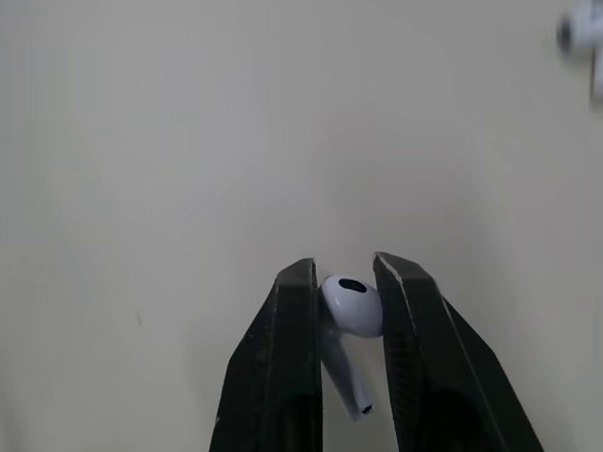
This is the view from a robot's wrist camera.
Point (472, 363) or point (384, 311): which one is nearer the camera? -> point (472, 363)
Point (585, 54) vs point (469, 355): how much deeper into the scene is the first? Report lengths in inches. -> 2.3
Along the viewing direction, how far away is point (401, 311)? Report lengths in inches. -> 2.9
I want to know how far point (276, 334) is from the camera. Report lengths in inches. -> 2.7
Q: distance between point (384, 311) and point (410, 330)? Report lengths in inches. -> 0.6
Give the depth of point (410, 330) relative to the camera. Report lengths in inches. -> 2.7
